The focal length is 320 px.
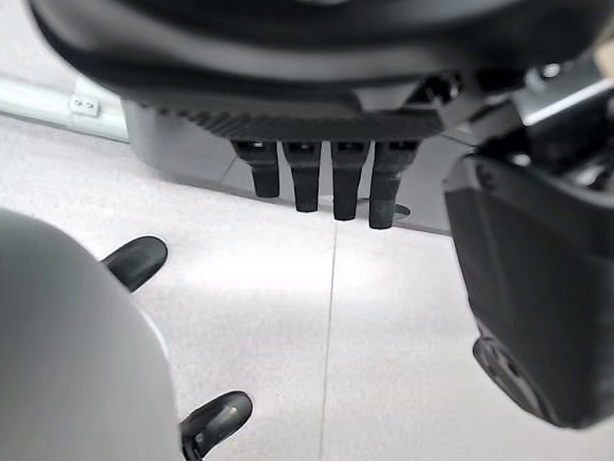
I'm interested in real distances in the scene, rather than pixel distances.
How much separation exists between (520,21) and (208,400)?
0.641 m

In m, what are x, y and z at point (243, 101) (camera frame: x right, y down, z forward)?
(-0.011, -0.023, 0.060)

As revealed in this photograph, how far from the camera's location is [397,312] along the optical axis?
2.362ft

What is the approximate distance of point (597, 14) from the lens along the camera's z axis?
42 mm

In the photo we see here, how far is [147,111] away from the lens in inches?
14.74

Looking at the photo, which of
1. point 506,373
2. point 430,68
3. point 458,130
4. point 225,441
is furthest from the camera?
point 225,441

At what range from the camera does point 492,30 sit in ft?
0.145

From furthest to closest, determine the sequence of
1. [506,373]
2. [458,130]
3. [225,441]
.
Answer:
[225,441]
[458,130]
[506,373]

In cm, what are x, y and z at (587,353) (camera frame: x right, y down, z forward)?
(5.2, 2.3, 5.6)

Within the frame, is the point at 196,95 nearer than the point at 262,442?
Yes

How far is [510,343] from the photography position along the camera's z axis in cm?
7.2

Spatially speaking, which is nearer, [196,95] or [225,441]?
[196,95]

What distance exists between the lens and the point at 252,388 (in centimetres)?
58.6

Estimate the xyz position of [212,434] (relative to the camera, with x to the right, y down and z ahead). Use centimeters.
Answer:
(-14.7, 31.8, 49.8)

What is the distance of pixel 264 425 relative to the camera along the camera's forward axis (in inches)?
22.97

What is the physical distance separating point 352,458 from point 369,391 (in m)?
0.130

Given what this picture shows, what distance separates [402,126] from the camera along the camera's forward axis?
0.069 meters

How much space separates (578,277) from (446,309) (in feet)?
2.659

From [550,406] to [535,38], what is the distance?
0.073m

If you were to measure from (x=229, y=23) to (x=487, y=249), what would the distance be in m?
0.064

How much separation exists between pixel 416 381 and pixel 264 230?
49.0 cm

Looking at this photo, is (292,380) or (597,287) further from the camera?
(292,380)

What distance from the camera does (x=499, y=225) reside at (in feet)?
0.205
